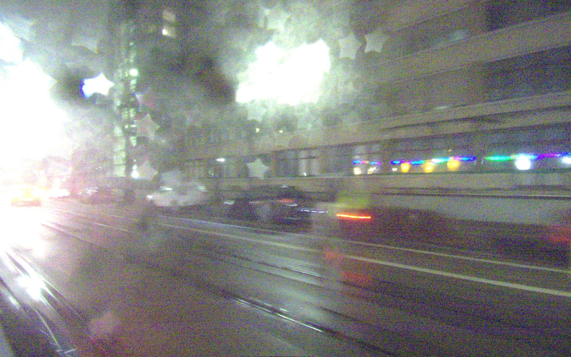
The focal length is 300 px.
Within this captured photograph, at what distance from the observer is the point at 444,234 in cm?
772

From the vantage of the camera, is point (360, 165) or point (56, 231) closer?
point (56, 231)

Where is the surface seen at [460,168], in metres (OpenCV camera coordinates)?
(11.77, -0.59, 19.48)

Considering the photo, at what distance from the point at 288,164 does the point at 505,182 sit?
17118 mm

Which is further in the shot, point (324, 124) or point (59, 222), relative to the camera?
point (324, 124)

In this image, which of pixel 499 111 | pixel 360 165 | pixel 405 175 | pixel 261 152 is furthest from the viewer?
pixel 261 152

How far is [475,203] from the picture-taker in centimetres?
1093

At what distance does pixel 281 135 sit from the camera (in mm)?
29090

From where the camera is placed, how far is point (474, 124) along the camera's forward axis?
60.9 ft

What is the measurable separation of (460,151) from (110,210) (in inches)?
912

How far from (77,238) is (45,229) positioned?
9.26ft

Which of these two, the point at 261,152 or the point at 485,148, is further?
the point at 261,152

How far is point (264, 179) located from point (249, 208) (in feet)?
61.3

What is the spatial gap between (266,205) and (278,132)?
788 inches

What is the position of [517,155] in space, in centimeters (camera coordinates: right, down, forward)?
(1383, -128, 1739)

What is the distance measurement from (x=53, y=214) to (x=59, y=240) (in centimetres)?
996

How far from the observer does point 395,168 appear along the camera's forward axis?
882 inches

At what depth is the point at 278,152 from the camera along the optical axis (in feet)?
97.1

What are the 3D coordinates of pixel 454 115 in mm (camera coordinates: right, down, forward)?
(11269, -3908, 19296)

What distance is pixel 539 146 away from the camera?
16.7m

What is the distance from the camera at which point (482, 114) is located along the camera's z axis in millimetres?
18335

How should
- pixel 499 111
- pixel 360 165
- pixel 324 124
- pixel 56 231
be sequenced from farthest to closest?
1. pixel 324 124
2. pixel 360 165
3. pixel 499 111
4. pixel 56 231

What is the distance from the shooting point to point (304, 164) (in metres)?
28.0
